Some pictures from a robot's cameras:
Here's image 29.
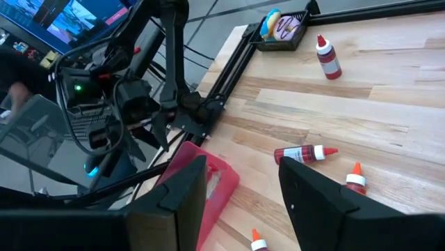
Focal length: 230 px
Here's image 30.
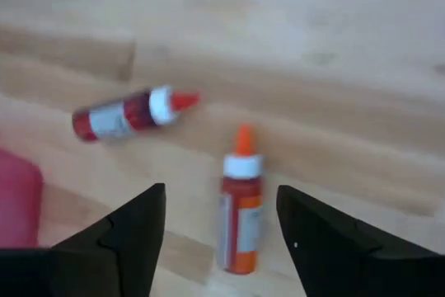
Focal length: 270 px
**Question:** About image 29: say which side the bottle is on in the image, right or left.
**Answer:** Right

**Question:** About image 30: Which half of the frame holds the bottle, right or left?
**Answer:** Left

